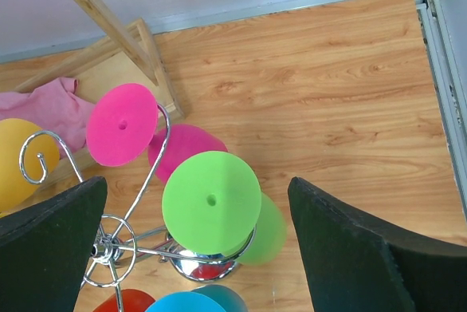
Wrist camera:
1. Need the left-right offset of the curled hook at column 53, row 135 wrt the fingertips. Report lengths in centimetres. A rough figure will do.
13 centimetres to the left
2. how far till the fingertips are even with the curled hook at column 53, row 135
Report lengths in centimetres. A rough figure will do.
about 11 centimetres
